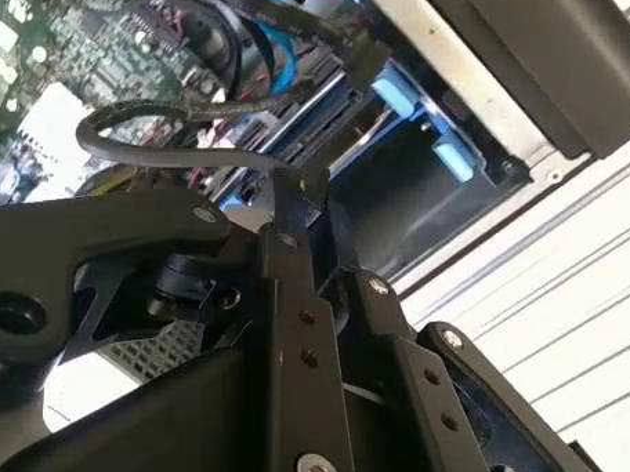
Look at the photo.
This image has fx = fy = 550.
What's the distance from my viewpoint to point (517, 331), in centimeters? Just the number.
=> 40.2
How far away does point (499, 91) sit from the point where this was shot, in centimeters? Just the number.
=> 16.9
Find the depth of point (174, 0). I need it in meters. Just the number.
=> 0.296
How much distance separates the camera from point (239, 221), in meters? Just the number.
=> 0.124
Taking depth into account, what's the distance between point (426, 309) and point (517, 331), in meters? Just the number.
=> 0.066
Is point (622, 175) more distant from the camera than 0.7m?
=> No
